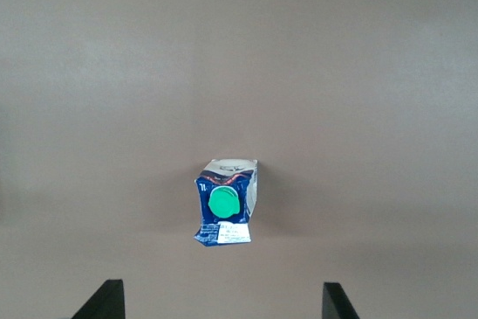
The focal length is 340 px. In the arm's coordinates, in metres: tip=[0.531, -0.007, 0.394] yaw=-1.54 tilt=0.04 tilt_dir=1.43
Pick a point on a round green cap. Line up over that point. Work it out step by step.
Round green cap: at (224, 198)
Going straight down, the gripper lands at: (245, 201)
Error right in the picture ~ -0.022 m
Error up in the picture ~ 0.005 m
Picture right, in the arm's axes = (cos(yaw), sin(yaw)) = (cos(-1.54), sin(-1.54)) = (0.031, -1.000)
Picture up, in the arm's axes = (-sin(yaw), cos(yaw)) = (1.000, 0.031)
Move = error right * picture right + error up * picture up = -0.022 * (0.031, -1.000) + 0.005 * (1.000, 0.031) = (0.004, 0.022) m
Goal = tip + move = (0.531, -0.007) + (0.004, 0.022) = (0.535, 0.015) m
Length of the move = sqrt(0.004**2 + 0.022**2) = 0.022 m
Lined up before the move (within 0.02 m)? 0.022 >= 0.02, so no
